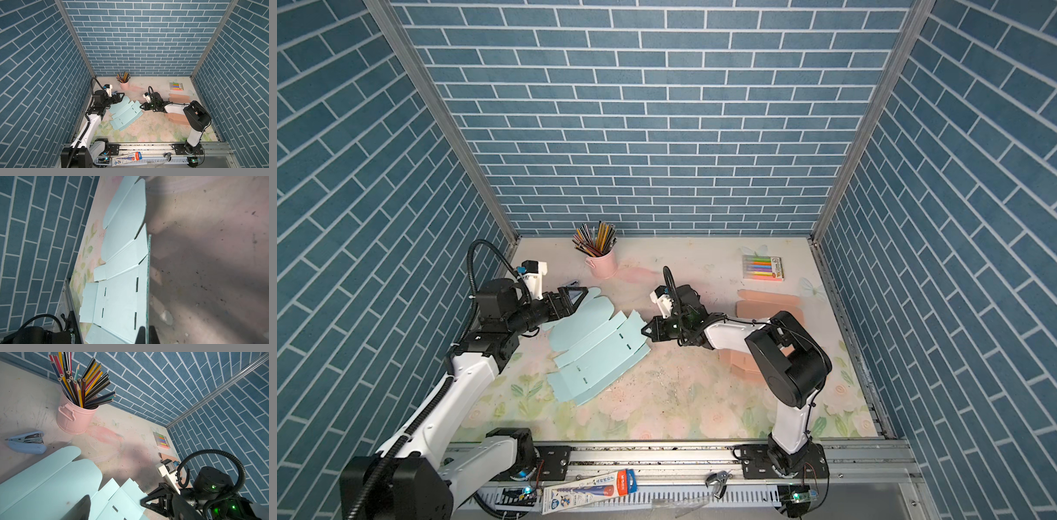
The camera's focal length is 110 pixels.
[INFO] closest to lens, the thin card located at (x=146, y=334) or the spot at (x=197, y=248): thin card located at (x=146, y=334)
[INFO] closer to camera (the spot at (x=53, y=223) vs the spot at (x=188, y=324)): spot at (x=188, y=324)
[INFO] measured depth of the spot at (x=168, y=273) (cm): 15.9
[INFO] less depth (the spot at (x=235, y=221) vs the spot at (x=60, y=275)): spot at (x=235, y=221)
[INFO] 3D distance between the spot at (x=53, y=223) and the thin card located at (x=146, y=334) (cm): 57.7
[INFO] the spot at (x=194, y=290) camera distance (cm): 12.7
